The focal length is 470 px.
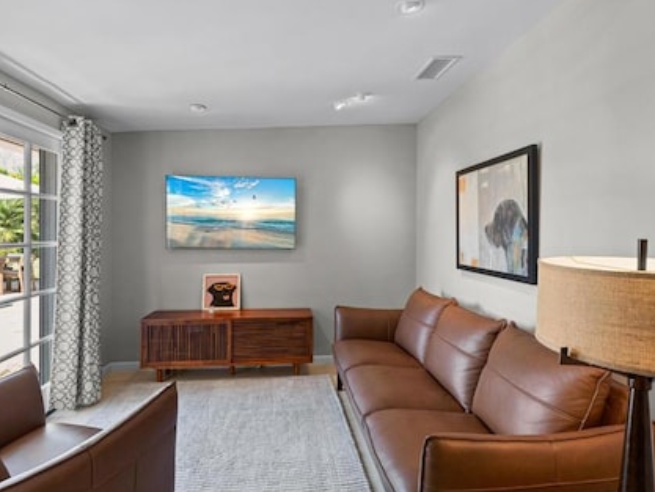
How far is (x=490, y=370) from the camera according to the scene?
223cm

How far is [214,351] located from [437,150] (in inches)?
103

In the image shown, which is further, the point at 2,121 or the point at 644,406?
the point at 2,121

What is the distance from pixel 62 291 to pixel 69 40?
191 cm

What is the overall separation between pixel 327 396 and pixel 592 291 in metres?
3.01

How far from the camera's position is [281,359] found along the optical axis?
420cm

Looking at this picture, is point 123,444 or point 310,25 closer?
point 123,444

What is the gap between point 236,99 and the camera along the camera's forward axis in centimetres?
362

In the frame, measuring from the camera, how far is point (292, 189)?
4.51 m

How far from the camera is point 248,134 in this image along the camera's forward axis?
459 cm

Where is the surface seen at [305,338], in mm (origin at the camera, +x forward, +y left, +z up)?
(4225, 196, -837)

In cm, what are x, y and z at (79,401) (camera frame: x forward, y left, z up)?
(368, 193, -121)

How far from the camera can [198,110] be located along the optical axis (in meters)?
3.88

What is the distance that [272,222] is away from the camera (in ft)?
14.9

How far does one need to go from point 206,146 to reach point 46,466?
361 cm

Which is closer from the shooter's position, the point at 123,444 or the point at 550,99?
the point at 123,444

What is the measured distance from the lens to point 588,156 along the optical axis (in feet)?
6.52

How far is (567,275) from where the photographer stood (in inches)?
42.7

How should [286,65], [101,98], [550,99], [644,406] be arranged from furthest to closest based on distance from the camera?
[101,98] → [286,65] → [550,99] → [644,406]

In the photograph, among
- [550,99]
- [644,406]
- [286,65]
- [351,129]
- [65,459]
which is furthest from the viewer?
[351,129]

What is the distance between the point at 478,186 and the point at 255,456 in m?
2.20

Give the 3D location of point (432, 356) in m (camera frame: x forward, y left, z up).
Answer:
(2.96, -0.67, -0.70)

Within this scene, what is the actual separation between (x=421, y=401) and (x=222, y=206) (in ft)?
9.29
